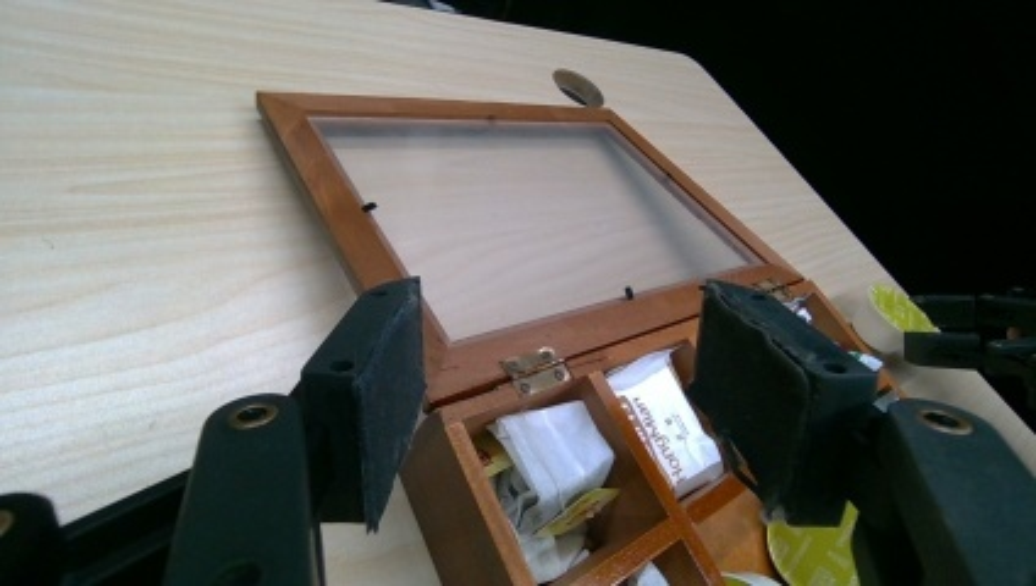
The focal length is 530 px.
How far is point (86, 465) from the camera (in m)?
0.159
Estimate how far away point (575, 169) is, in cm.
37.2
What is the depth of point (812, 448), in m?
0.071
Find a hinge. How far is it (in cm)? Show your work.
Pixel: (538, 372)
Edge pixels: (530, 351), (541, 389)
Apparent size = √((541 - 530)² + (389 - 351)²) = 40 px
Physical size ≈ 1.5 cm
Distance = focal length · physical size / apparent size = 530 · 1.5 / 40 = 19.9 cm
